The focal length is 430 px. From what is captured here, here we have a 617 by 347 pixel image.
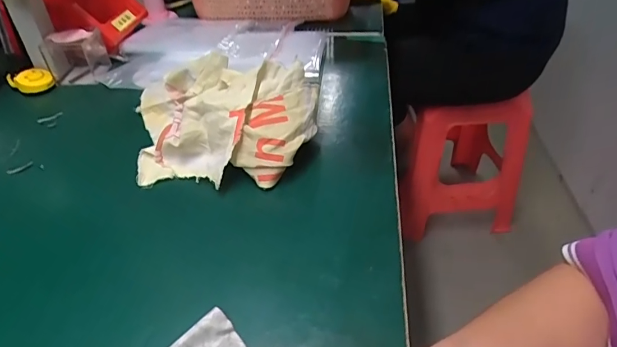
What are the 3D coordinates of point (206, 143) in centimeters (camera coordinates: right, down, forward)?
(-9.5, -2.8, 39.8)

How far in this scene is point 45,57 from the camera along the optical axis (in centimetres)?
54.4

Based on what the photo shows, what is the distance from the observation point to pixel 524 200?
134.7 cm

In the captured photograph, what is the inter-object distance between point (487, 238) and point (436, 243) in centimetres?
17.6

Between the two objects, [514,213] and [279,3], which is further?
[514,213]

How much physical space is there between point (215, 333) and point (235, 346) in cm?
1.5

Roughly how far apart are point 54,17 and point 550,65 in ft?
3.352

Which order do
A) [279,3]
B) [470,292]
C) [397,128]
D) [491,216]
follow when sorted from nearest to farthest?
[279,3]
[397,128]
[491,216]
[470,292]

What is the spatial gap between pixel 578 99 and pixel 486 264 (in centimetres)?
58.1

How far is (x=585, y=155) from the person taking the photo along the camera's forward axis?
4.598ft

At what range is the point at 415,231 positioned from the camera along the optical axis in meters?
1.266

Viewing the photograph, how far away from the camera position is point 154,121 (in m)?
0.476

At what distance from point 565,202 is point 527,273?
0.281m

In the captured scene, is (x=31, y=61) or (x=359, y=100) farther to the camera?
(x=31, y=61)

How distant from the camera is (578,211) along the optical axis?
1536mm

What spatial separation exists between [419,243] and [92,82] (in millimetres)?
1032

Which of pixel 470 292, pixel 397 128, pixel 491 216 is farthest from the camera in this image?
pixel 470 292

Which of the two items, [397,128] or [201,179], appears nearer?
[201,179]

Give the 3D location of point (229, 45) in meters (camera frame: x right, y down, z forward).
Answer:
(-0.109, -0.177, 0.591)

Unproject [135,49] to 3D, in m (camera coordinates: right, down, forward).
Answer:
(-0.255, -0.182, 0.629)

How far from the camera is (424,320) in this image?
1.482m

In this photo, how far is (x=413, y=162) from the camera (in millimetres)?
1175

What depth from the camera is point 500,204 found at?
126.2cm
